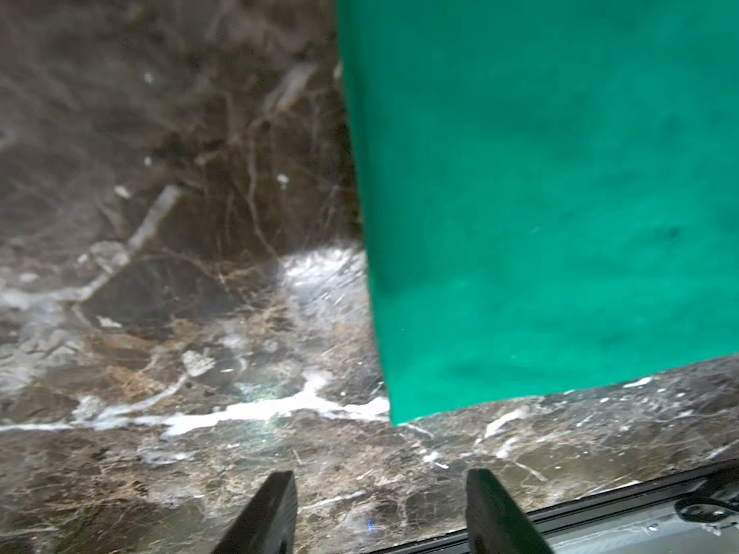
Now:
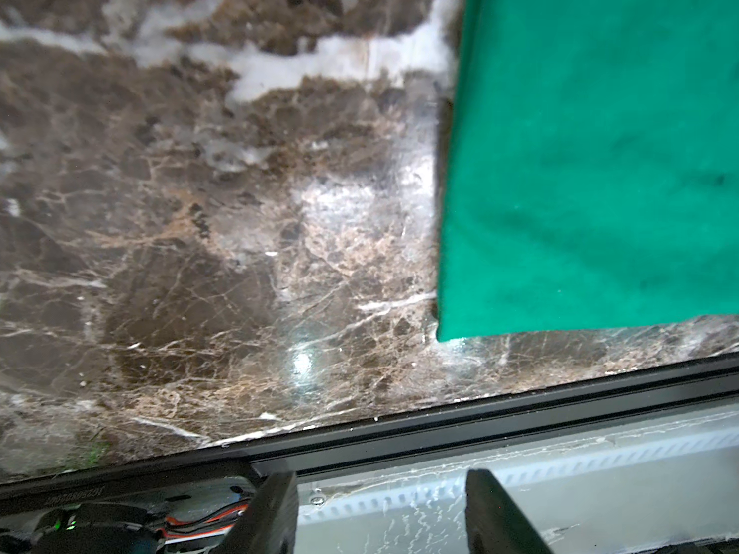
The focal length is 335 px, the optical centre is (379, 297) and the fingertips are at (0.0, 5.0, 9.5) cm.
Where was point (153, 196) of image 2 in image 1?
[103, 481]
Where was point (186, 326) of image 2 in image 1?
[127, 541]
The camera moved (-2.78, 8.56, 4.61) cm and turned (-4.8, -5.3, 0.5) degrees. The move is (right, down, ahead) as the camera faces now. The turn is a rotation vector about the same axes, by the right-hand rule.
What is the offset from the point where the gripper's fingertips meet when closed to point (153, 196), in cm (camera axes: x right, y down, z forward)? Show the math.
Match in image 1: (103, 481)
Lens distortion: small, but non-square pixels can throw off triangulation
Depth by eye ≈ 10.1 cm
Right of the camera = (x - centre x) × depth / focal length = (153 - 379) × 10.1 / 335 = -6.8 cm
Down from the camera = (y - centre y) × depth / focal length = (196 - 297) × 10.1 / 335 = -3.0 cm
From the fingertips = (right, down, depth) - fingertips = (-6.8, -3.0, 10.1) - (0.0, 5.0, 9.5) = (-6.8, -8.0, 0.6) cm
Between the fingers? no
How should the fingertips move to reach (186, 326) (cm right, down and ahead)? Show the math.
Match in image 1: (127, 541)
Lens distortion: small, but non-square pixels can throw off triangulation
Depth by eye ≈ 13.4 cm
Right of the camera = (x - centre x) × depth / focal length = (186 - 379) × 13.4 / 335 = -7.7 cm
Down from the camera = (y - centre y) × depth / focal length = (326 - 297) × 13.4 / 335 = 1.2 cm
From the fingertips = (right, down, depth) - fingertips = (-7.7, 1.2, 13.4) - (0.0, 5.0, 9.5) = (-7.7, -3.8, 3.9) cm
Between the fingers? no
